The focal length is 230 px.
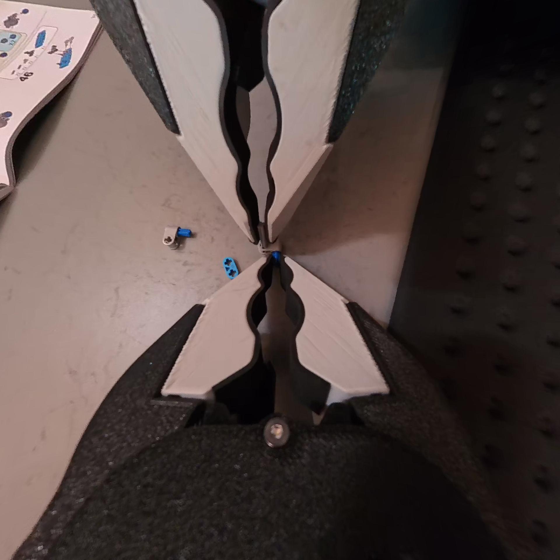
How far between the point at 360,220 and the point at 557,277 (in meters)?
0.108

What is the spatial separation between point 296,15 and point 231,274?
11.9cm

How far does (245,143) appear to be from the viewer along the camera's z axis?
0.105 meters

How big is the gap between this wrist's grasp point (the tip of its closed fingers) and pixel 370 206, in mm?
74

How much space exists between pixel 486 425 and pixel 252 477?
0.127 meters

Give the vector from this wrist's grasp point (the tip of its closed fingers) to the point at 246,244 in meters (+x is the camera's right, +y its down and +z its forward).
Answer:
(-0.023, -0.010, 0.007)

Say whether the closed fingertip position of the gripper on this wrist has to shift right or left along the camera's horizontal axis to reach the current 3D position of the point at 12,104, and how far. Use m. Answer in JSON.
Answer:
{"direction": "left", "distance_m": 0.202}

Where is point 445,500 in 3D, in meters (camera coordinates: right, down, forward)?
(0.030, 0.040, 0.042)

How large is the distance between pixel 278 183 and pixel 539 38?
0.237 meters

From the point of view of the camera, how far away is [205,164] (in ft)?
0.327

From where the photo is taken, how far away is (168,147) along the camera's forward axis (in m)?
0.180

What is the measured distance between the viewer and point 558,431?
0.110 meters

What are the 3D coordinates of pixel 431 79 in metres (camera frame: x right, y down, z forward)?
(0.120, -0.160, 0.187)

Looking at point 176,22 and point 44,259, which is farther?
point 44,259

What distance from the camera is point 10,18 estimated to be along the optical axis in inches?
8.48

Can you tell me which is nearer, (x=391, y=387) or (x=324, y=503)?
(x=324, y=503)

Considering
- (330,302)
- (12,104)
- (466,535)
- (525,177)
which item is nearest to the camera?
(466,535)

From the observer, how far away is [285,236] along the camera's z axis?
16.0 cm

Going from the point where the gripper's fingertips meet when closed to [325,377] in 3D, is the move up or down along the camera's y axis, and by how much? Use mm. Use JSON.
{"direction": "down", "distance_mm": 42}

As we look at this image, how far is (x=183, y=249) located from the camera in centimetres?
16.0

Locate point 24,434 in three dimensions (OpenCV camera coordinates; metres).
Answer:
(-0.147, 0.089, 0.135)

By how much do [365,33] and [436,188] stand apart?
116 millimetres

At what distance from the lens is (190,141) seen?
0.093 meters

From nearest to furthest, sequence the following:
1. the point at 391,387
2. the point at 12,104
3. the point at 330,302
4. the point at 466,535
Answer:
the point at 466,535, the point at 391,387, the point at 330,302, the point at 12,104

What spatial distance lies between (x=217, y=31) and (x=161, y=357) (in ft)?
0.323

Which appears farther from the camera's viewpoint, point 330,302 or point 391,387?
point 330,302

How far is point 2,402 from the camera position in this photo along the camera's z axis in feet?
0.457
